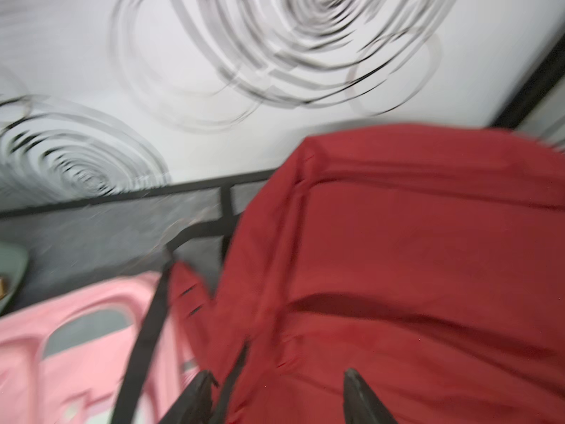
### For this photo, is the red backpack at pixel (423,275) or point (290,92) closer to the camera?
The red backpack at pixel (423,275).

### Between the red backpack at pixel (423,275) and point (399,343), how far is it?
0.064 meters.

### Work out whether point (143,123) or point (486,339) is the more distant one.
Point (143,123).

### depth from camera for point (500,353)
0.197 meters.

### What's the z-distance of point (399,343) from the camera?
0.206 meters.

